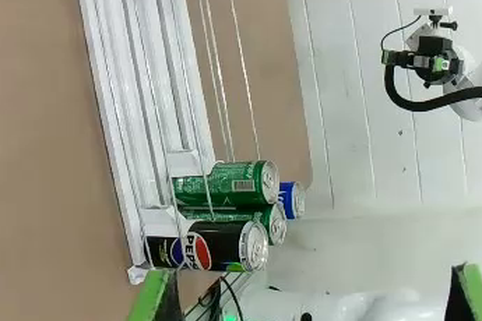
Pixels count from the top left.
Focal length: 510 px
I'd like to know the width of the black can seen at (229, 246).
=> The physical width of the black can seen at (229, 246) comes out to 5.1 centimetres.
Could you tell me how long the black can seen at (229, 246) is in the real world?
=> Taking its longest dimension, the black can seen at (229, 246) measures about 13.5 centimetres.
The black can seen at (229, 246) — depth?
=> The estimated depth of the black can seen at (229, 246) from the camera is 51.1 centimetres.
